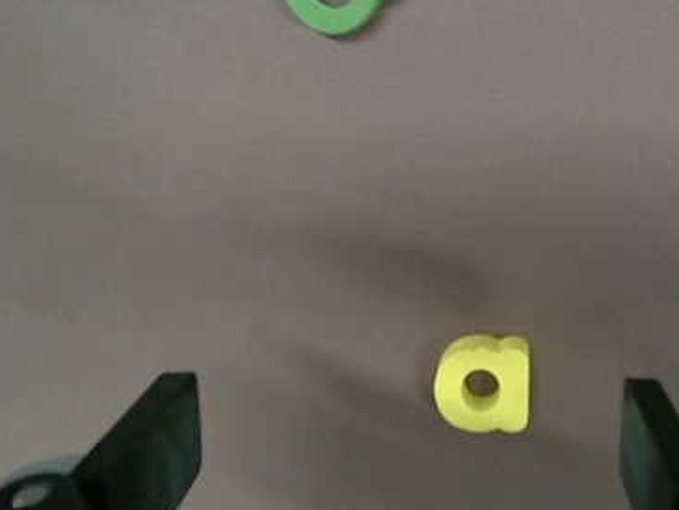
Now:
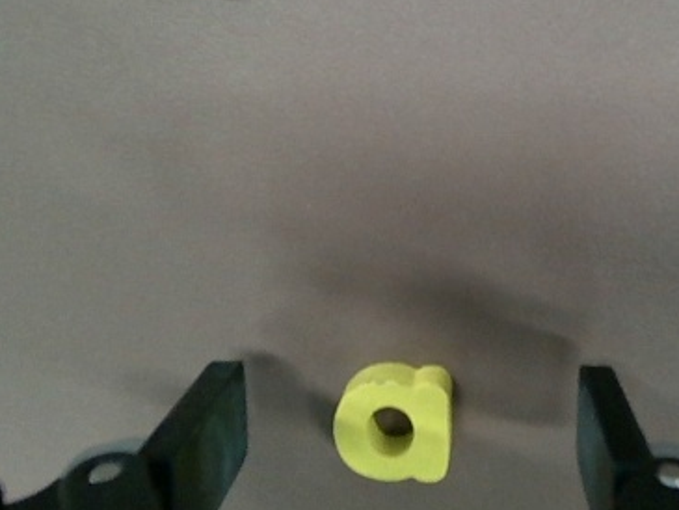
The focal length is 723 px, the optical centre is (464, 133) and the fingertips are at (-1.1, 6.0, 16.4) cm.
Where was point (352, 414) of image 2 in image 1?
[449, 376]
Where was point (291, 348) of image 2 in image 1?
[398, 324]
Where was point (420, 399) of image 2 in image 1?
[505, 362]
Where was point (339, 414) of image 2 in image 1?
[438, 376]
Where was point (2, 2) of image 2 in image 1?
[168, 51]
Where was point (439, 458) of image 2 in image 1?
[521, 412]
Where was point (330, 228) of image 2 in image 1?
[428, 226]
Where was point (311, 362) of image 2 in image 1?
[415, 334]
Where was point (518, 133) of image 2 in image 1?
[578, 146]
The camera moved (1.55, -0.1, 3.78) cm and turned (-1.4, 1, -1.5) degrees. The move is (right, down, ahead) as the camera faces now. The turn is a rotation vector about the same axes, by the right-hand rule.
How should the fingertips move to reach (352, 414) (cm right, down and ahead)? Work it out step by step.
Same point in image 1: (449, 376)
Lens distortion: small
Without the rotation = (449, 376) rotated by (1.4, -1, 1.5) degrees = (430, 356)
Shift in x = 430 - 352 = 78 px
Pixels from centre = 430 - 464 = -34 px
Depth = (focal length * move right - pixels from centre * move ahead) / shift = (723 * 1.55 - (-34) * 3.78) / 78 = (1120.65 - (-128.52)) / 78 = 1249.17 / 78 = 16.0 cm
Right of the camera = (x - centre x) * depth / focal length = (352 - 464) * 16.0 / 723 = -2.5 cm
Down from the camera = (y - centre y) * depth / focal length = (414 - 133) * 16.0 / 723 = 6.2 cm
From the fingertips = (right, down, depth) - fingertips = (-2.5, 6.2, 16.0) - (-1.1, 6.0, 16.4) = (-1.4, 0.2, -0.4) cm
Is that point where the fingertips would close? yes
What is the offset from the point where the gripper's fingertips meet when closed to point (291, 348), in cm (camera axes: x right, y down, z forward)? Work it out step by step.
Same point in image 1: (398, 324)
Lens distortion: small
Without the rotation = (398, 324) rotated by (1.4, -1, 1.5) degrees = (381, 304)
Shift in x = 381 - 291 = 90 px
Pixels from centre = 381 - 464 = -83 px
Depth = (focal length * move right - pixels from centre * move ahead) / shift = (723 * 1.55 - (-83) * 3.78) / 90 = (1120.65 - (-313.74)) / 90 = 1434.39 / 90 = 15.9 cm
Right of the camera = (x - centre x) * depth / focal length = (291 - 464) * 15.9 / 723 = -3.8 cm
Down from the camera = (y - centre y) * depth / focal length = (348 - 133) * 15.9 / 723 = 4.7 cm
From the fingertips = (right, down, depth) - fingertips = (-3.8, 4.7, 15.9) - (-1.1, 6.0, 16.4) = (-2.7, -1.3, -0.5) cm
Is that point where the fingertips would close? maybe
